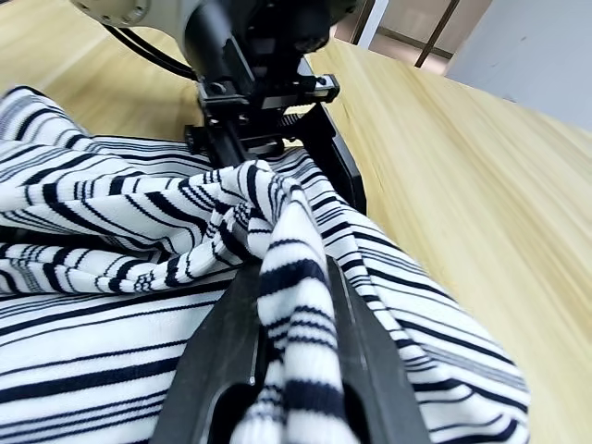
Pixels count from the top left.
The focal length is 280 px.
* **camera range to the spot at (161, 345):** 92 mm
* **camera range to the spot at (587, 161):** 521 mm
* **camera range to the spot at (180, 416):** 53 mm
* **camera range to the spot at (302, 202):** 72 mm
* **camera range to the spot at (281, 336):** 62 mm
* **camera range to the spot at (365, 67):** 474 mm
